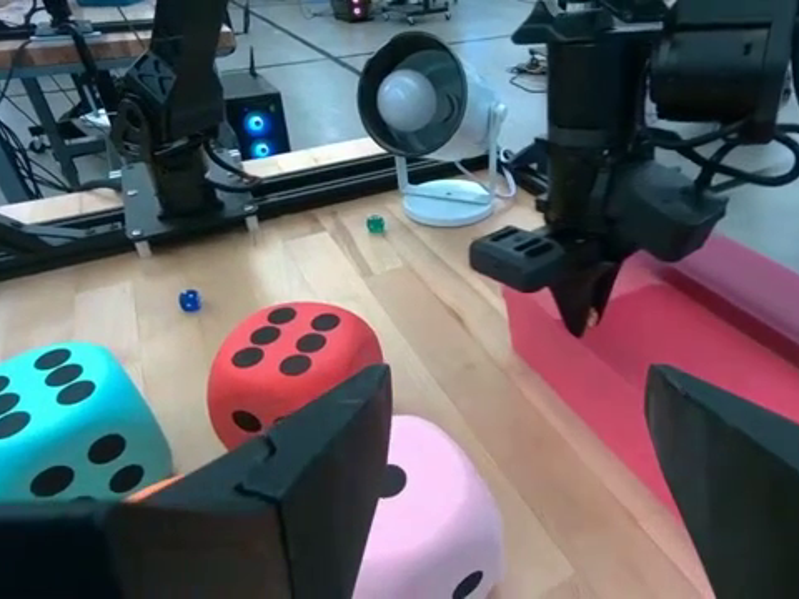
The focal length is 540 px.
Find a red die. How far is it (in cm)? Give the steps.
Location: (302, 343)
Endpoints: (209, 401), (355, 315)
Apparent size = √((355 - 209)² + (401 - 315)²) = 169 px
Real size ≈ 9.2 cm
Distance = focal length · real size / apparent size = 540 · 9.2 / 169 = 29.4 cm
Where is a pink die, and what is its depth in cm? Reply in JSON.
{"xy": [435, 541], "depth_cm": 21.0}
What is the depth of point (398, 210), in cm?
61.4
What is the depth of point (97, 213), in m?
0.571
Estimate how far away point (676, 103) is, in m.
0.292
